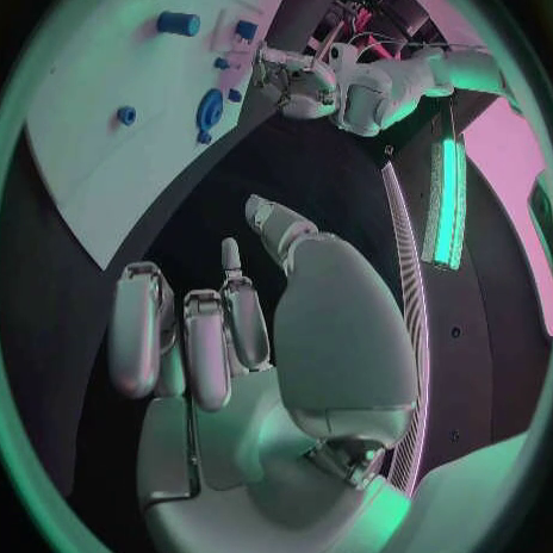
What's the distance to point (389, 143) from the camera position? Approximately 77 in
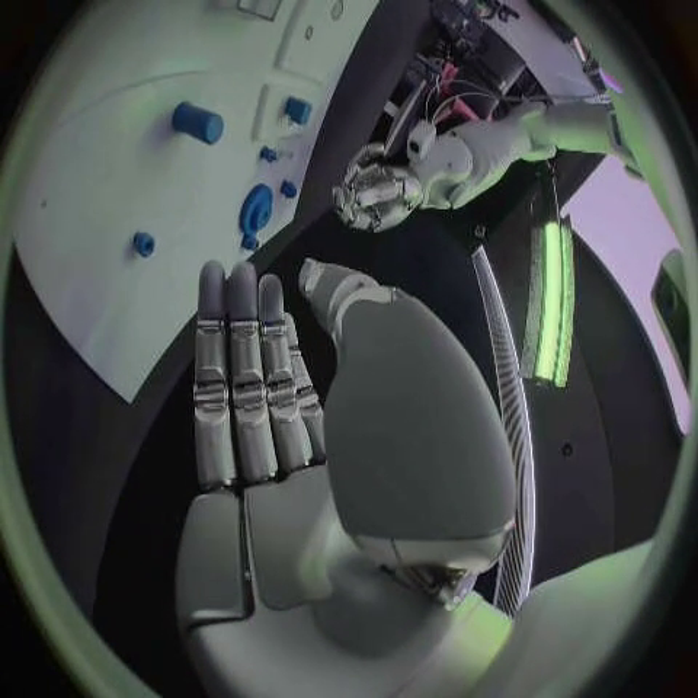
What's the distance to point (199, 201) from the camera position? Approximately 5 in
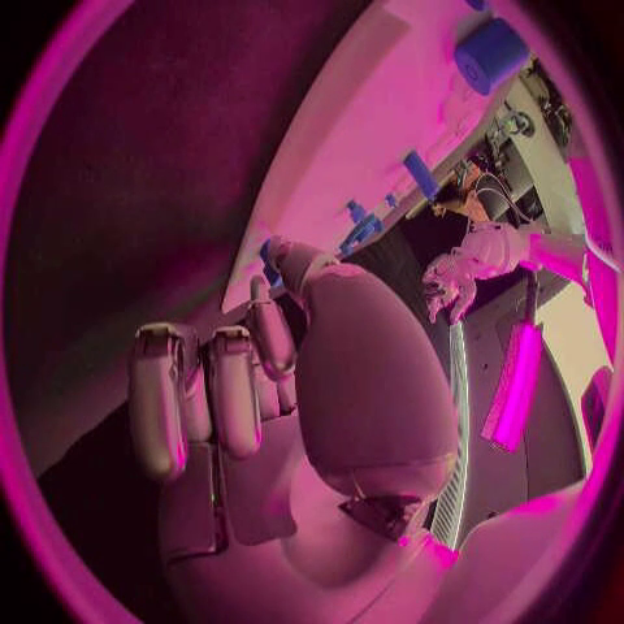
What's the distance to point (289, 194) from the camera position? Approximately 3 in
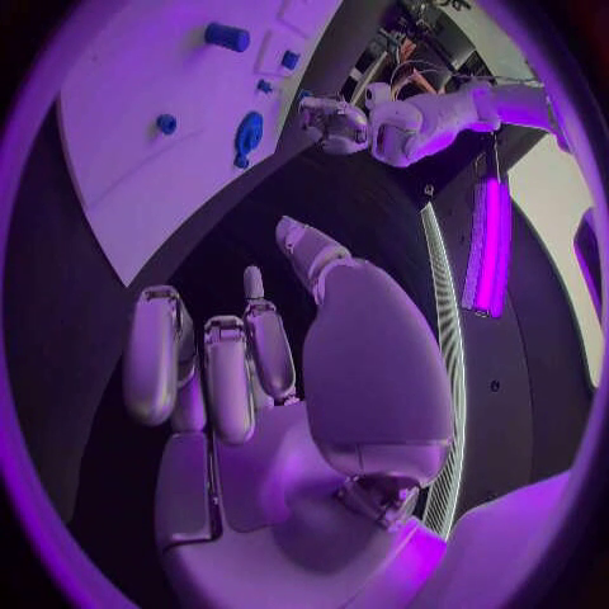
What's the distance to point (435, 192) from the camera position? Approximately 79 in
